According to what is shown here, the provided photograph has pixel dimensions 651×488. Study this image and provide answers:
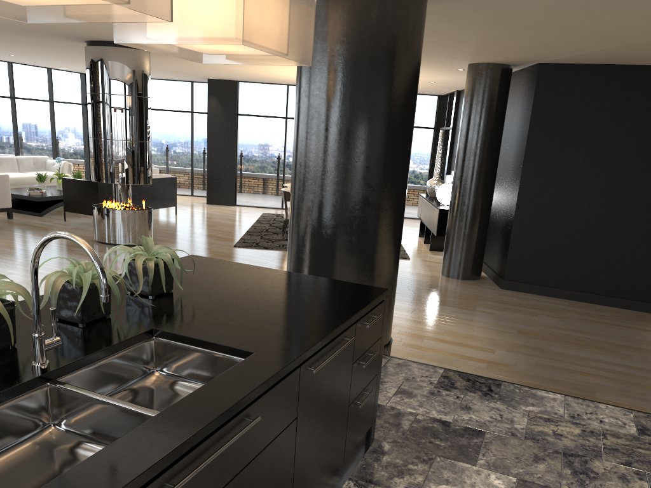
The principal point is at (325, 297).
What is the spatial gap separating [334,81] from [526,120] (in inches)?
160

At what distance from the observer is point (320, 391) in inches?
82.9

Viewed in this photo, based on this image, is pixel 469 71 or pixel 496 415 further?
pixel 469 71

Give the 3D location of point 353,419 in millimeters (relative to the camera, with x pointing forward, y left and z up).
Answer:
(2574, -127, -560)

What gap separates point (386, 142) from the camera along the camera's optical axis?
12.5ft

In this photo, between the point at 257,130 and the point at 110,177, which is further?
the point at 257,130

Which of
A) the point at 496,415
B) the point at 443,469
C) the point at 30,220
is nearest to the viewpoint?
the point at 443,469

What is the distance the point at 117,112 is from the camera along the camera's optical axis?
7593mm

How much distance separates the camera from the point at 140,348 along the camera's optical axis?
77.6 inches

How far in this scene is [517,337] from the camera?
549cm

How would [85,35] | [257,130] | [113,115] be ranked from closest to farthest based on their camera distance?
[85,35], [113,115], [257,130]

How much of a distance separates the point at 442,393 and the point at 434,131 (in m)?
9.93

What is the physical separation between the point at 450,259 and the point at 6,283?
6.50 m

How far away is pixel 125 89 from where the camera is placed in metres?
7.52

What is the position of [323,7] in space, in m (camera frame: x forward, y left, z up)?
(3.50, 0.01, 1.81)

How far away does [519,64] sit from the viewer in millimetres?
6798

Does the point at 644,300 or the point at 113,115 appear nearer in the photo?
the point at 644,300

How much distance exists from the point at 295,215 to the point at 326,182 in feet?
1.09

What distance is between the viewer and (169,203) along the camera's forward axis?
35.9 feet

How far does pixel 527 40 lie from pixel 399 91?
229 centimetres

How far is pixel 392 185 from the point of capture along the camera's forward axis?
155 inches

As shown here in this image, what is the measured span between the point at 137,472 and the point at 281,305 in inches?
49.7

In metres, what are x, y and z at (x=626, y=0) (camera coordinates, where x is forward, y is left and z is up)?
(3.63, -1.95, 1.92)
